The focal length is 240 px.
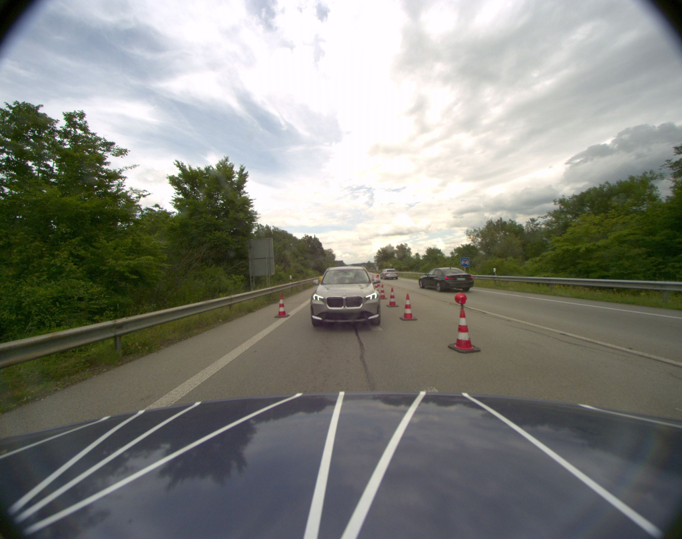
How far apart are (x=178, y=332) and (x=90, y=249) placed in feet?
13.1

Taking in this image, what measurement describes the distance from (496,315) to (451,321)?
1.80m

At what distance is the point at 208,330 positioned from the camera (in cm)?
693

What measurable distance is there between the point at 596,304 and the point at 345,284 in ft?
31.0

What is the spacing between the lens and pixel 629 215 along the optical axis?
16.5 metres

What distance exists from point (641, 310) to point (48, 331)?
16187mm

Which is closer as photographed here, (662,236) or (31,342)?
(31,342)

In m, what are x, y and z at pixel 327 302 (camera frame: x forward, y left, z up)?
(5.74, 0.36, -0.71)

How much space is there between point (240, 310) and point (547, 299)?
43.7ft

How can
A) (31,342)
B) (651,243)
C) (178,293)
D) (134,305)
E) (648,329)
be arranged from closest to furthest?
(31,342) < (648,329) < (134,305) < (178,293) < (651,243)

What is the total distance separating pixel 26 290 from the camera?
516cm

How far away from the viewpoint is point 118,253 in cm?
757

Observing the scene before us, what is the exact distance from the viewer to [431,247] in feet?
217

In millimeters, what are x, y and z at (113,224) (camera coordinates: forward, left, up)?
(7299, 6974, 1435)

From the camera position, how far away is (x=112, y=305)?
247 inches

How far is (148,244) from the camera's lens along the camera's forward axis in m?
7.48

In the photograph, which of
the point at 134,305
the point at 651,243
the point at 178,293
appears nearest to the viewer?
the point at 134,305

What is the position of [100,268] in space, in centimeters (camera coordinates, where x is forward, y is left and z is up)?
(661, 669, 11)

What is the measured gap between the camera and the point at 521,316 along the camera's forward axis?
7587 millimetres

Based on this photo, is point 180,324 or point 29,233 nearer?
point 180,324

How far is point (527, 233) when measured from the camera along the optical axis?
6025 centimetres

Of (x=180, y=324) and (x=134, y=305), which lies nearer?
(x=180, y=324)

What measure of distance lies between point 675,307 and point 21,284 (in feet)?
60.5
